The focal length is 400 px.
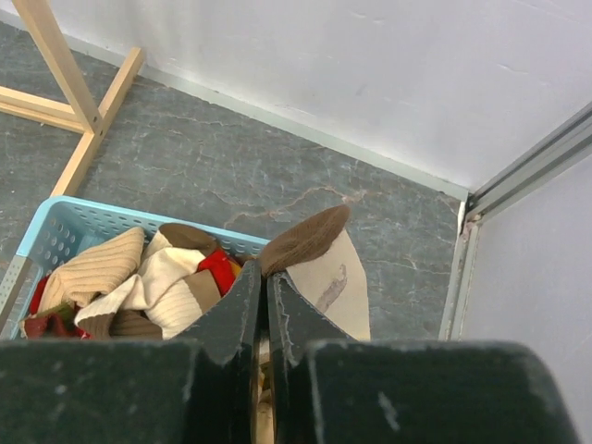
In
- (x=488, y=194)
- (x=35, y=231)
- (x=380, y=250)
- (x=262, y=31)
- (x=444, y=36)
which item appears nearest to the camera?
(x=35, y=231)

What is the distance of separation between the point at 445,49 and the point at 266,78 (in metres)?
0.21

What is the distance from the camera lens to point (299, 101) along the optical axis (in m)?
0.53

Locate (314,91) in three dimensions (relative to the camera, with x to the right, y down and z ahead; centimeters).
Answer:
(2.3, -16.3, 50.2)

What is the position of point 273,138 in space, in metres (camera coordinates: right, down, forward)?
(-0.031, -0.111, 0.530)

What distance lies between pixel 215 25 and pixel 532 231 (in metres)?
0.42

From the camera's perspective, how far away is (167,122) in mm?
513

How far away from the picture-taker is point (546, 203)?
438 millimetres

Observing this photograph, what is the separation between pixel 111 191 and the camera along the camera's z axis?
463 millimetres

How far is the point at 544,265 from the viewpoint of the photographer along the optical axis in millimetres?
403

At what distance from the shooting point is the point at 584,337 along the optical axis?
325 mm

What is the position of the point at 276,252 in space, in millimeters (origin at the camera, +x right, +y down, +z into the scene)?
(-7, 11, 138)

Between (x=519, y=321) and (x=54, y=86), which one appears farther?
(x=54, y=86)

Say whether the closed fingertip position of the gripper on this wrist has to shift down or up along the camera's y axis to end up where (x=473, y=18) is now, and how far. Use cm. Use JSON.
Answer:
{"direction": "up", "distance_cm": 19.8}

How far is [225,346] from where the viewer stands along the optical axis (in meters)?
0.07

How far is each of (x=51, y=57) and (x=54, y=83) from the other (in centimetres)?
18.5

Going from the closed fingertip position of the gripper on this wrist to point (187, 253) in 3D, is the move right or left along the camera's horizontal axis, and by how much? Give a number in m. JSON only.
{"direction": "left", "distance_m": 0.091}

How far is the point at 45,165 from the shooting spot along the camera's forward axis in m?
0.46

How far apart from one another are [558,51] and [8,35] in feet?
2.16

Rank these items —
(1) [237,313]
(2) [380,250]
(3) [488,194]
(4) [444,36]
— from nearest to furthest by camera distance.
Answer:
1. (1) [237,313]
2. (4) [444,36]
3. (2) [380,250]
4. (3) [488,194]

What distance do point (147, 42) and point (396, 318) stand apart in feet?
1.55

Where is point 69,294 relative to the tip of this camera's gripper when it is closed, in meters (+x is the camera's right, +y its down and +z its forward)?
(-0.185, 0.046, 0.185)

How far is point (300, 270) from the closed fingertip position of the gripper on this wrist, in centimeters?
1.6

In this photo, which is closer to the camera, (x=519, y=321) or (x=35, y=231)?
(x=35, y=231)

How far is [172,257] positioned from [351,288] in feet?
0.83

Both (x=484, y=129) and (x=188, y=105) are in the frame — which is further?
(x=188, y=105)

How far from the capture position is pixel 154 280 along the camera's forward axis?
13.56 inches
